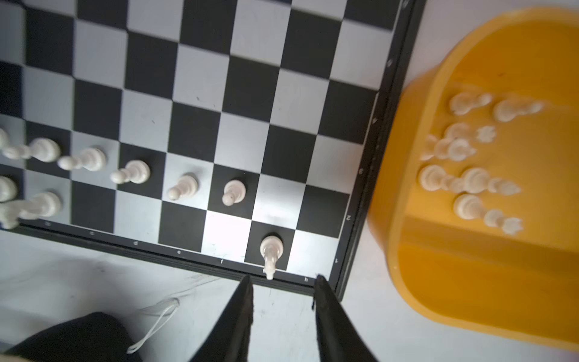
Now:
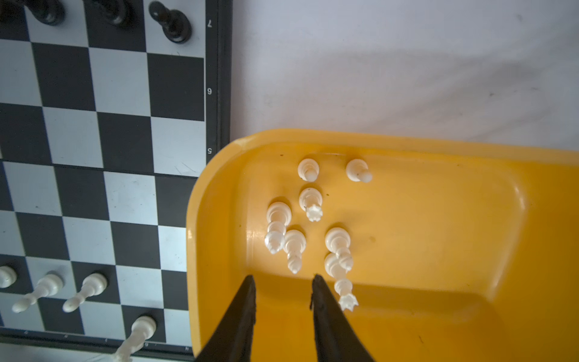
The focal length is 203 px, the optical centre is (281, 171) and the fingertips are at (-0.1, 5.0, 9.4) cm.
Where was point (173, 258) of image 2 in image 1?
[323, 172]
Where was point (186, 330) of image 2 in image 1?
[311, 258]
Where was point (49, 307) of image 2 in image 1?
[172, 215]
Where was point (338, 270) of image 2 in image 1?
[478, 206]
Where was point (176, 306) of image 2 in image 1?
[307, 228]
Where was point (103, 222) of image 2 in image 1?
[263, 123]
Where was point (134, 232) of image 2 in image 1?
[290, 140]
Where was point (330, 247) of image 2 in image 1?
[467, 186]
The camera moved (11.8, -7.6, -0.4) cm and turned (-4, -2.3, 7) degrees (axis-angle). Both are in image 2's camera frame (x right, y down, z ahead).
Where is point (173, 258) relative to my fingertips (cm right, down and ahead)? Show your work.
Match in image 1: (323, 172)
Lens distortion: small
With the camera's turn undone = (323, 172) rotated by (4, 2.3, -7) degrees = (331, 152)
Shift in x = 331 - 173 = 158 px
Pixels from centre = 331 - 281 = 50 px
Depth = (focal length * move right - pixels from centre * move ahead) / shift = (203 * 11.8 - 50 * (-0.4)) / 158 = (2395.4 - (-20)) / 158 = 2415.4 / 158 = 15.3 cm
Right of the camera: about -8.2 cm
Down from the camera: about 6.1 cm
Offset = (right, down, depth) - fingertips = (-8.2, 6.1, 15.3) - (-0.1, 5.0, 9.4) = (-8.1, 1.1, 5.9) cm
Between the fingers? no
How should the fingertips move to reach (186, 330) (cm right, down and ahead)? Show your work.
Match in image 1: (311, 258)
Lens distortion: small
With the camera's turn undone = (311, 258) rotated by (4, 2.3, -7) degrees = (328, 238)
Shift in x = 328 - 186 = 142 px
Pixels from centre = 328 - 281 = 47 px
Depth = (focal length * move right - pixels from centre * move ahead) / shift = (203 * 11.8 - 47 * (-0.4)) / 142 = (2395.4 - (-18.8)) / 142 = 2414.2 / 142 = 17.0 cm
Right of the camera: about -8.0 cm
Down from the camera: about 12.5 cm
Offset = (right, down, depth) - fingertips = (-8.0, 12.5, 17.0) - (-0.1, 5.0, 9.4) = (-7.9, 7.5, 7.6) cm
Between the fingers? no
